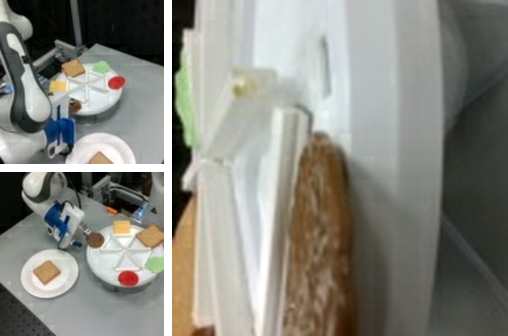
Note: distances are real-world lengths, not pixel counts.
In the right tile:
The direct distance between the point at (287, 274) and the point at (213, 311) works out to 0.113 m.
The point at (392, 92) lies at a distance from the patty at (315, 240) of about 0.034 m.
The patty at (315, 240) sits 0.088 m from the camera.
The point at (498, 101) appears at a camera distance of 0.171 m.
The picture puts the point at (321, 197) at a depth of 0.083 m.
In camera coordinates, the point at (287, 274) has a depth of 0.128 m.
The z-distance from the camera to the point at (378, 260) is 0.079 m.
